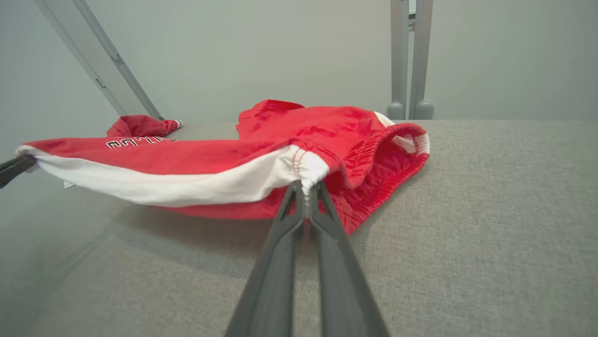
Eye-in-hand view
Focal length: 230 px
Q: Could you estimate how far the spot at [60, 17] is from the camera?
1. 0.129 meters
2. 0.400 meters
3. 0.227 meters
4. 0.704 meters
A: 4
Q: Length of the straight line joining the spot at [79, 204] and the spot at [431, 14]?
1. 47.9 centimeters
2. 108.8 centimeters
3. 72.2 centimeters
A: 3
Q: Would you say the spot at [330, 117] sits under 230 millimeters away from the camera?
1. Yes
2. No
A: 2
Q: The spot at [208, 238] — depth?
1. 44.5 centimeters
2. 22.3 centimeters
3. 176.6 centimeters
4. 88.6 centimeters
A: 2
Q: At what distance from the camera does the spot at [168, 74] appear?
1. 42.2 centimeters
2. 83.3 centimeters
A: 2
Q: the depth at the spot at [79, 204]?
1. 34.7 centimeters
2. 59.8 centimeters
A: 1
